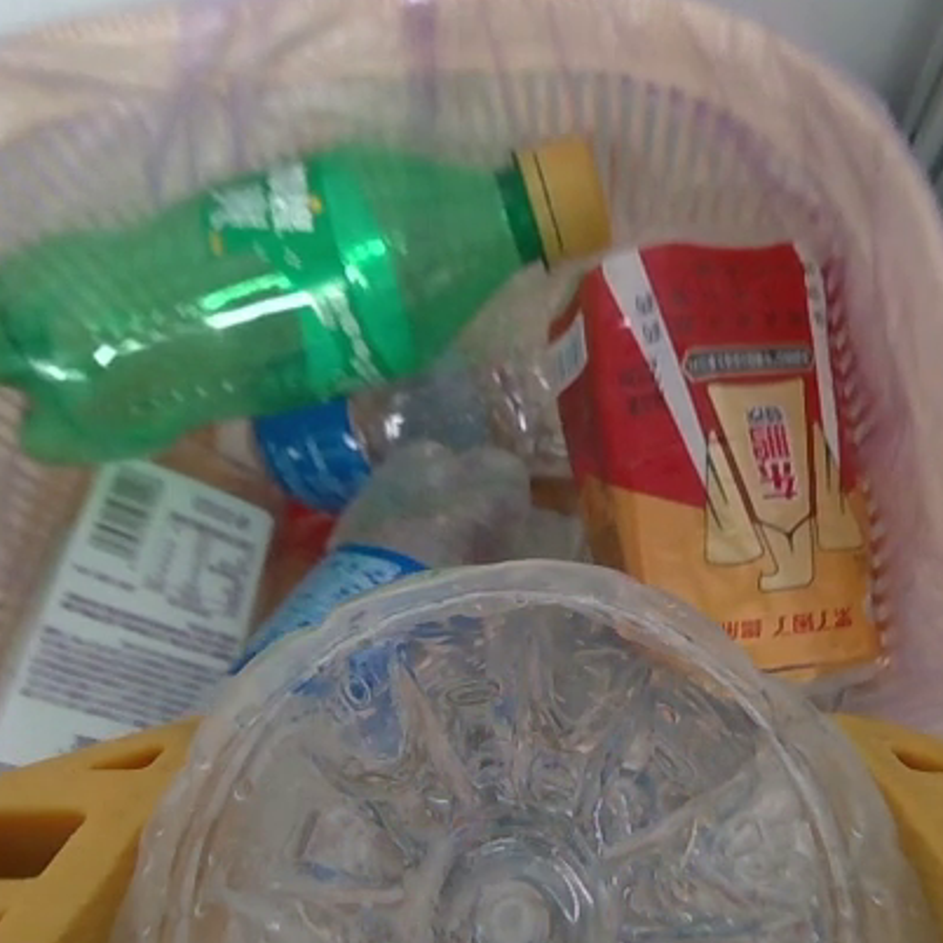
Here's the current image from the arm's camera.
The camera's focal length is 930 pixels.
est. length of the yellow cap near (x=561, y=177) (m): 0.03
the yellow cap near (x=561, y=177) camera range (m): 0.23
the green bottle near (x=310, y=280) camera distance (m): 0.21
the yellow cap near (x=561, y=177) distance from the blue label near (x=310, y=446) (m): 0.11
